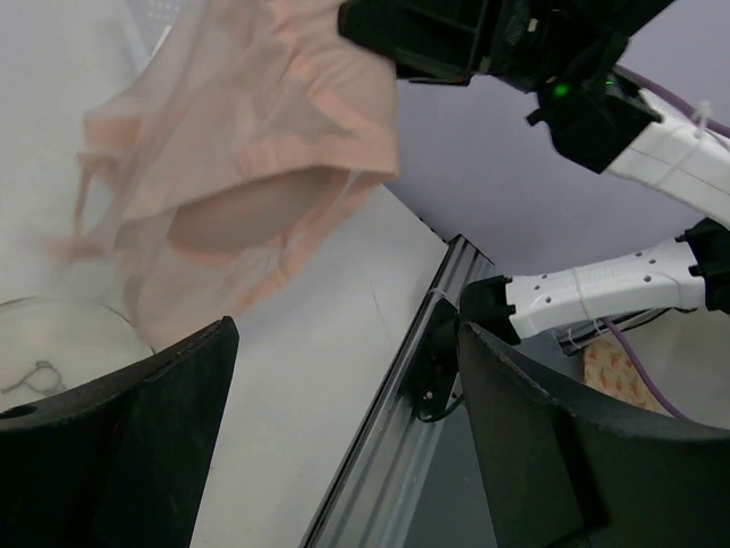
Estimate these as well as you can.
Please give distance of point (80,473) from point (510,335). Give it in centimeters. 51.1
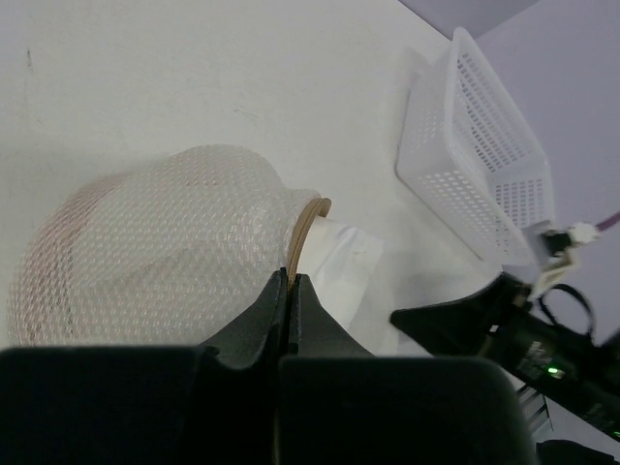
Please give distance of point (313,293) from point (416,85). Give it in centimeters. 56.3
